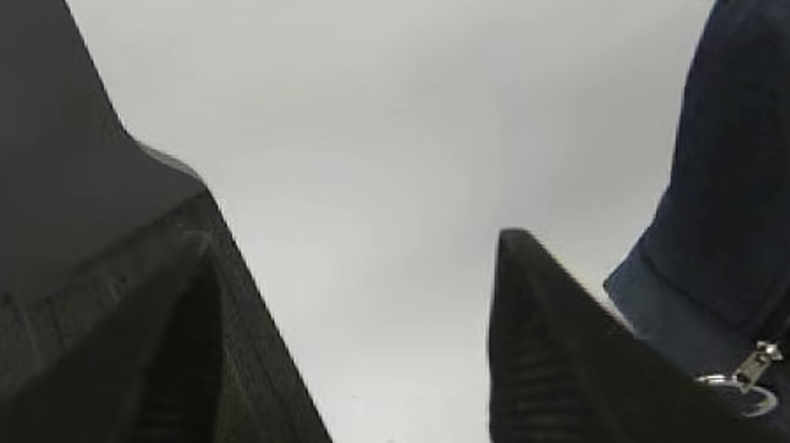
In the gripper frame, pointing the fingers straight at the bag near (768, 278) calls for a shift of 110 mm to the right and 60 mm down.
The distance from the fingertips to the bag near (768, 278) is 151 mm.
